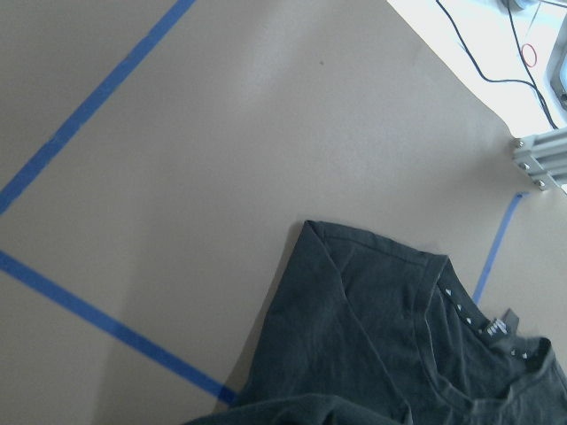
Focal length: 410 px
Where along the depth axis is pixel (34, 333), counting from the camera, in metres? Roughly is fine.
0.26 m
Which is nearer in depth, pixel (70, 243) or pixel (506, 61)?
pixel (70, 243)
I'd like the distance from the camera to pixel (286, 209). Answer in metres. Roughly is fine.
0.35 m
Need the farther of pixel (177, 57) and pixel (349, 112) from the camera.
pixel (349, 112)
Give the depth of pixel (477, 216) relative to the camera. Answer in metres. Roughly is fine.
0.45 m
